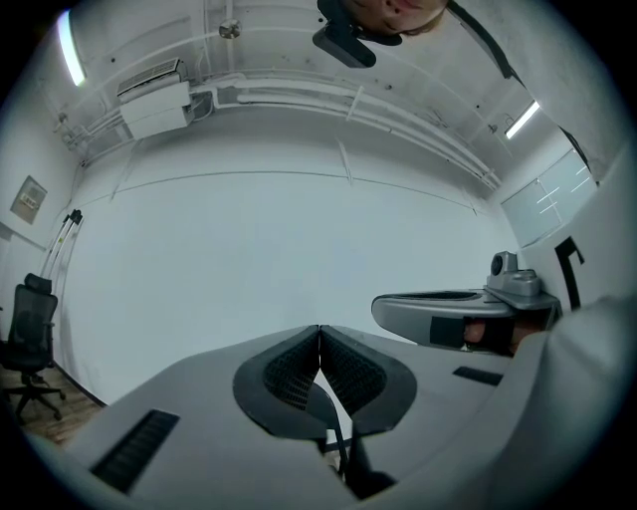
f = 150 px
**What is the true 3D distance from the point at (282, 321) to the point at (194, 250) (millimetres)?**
777

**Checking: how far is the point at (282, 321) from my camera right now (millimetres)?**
863

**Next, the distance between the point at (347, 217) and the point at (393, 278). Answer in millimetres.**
624

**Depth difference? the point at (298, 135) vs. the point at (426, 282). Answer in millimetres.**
272

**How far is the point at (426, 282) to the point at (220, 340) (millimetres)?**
1668

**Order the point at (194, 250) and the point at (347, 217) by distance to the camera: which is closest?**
point at (194, 250)

